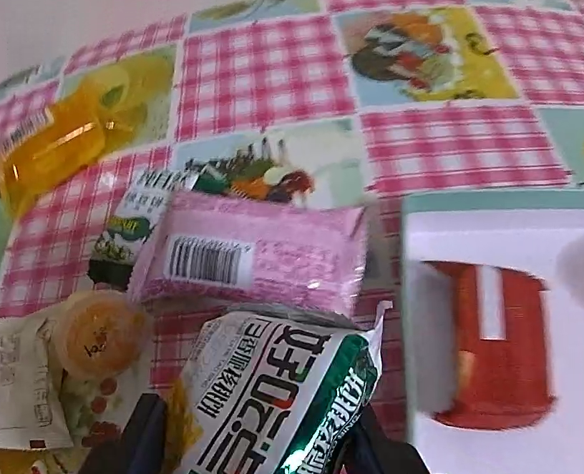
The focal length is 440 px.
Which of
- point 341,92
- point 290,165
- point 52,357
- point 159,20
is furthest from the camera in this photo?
point 159,20

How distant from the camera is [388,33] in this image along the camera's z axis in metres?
0.316

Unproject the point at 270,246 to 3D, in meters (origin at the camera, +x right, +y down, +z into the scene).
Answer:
(-0.009, 0.004, 0.192)

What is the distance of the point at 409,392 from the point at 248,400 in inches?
3.30

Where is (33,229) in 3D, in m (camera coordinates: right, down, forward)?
(-0.181, -0.010, 0.274)

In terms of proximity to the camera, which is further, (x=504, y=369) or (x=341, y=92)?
(x=341, y=92)

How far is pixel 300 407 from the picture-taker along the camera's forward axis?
0.290ft

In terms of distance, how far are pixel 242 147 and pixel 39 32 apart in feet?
0.958

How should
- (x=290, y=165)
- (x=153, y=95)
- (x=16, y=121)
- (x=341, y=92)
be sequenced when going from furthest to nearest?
(x=16, y=121) > (x=153, y=95) > (x=341, y=92) > (x=290, y=165)

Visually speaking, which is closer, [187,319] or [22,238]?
[187,319]

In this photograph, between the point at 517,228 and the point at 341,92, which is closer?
the point at 517,228

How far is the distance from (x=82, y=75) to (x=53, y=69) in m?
0.056

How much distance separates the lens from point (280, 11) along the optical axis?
351 millimetres

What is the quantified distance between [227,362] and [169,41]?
0.336 metres

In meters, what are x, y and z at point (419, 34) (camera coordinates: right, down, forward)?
(0.102, -0.161, 0.312)

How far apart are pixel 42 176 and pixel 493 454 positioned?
31.3 cm

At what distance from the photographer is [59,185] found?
29.2 cm

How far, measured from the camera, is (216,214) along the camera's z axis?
0.653 ft

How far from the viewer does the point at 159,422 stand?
3.71 inches

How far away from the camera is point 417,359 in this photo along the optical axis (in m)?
0.184

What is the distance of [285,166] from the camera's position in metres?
0.264

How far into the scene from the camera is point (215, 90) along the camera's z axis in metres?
0.311

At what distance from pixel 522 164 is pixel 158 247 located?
21.4 cm
